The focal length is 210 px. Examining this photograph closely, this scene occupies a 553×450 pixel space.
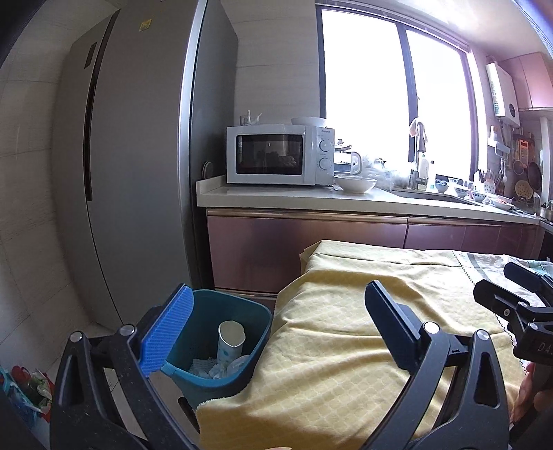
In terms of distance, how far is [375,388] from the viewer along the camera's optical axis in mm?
148

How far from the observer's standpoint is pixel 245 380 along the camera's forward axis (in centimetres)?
22.5

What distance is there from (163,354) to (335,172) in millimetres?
1167

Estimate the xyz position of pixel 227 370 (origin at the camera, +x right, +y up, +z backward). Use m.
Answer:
(-0.087, -0.247, -0.292)

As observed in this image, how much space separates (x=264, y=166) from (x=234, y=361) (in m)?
0.724

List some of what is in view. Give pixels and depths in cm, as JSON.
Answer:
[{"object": "white microwave", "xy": [280, 155], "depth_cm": 82.8}, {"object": "white bowl", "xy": [355, 182], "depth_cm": 78.9}, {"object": "pale countertop", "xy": [346, 203], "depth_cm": 66.4}, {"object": "tall grey refrigerator", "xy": [138, 173], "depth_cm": 58.0}, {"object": "yellow tablecloth", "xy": [346, 346], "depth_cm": 20.9}, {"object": "white paper cup", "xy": [230, 341], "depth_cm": 32.6}]

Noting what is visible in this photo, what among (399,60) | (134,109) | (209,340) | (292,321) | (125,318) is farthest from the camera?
(399,60)

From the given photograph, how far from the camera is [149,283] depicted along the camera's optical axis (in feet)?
2.302

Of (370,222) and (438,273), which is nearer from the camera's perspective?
(438,273)

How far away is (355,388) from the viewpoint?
0.501 feet

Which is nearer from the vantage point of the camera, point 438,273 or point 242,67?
point 438,273

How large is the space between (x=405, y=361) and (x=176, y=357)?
1.401 ft

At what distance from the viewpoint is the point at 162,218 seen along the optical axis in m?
0.619

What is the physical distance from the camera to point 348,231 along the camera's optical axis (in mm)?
688

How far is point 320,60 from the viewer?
3.363 feet

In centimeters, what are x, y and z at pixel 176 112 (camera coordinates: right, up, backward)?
(-30.6, 33.5, -52.3)

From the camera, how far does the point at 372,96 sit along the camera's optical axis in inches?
44.68

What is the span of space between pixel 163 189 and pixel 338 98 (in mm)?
1170
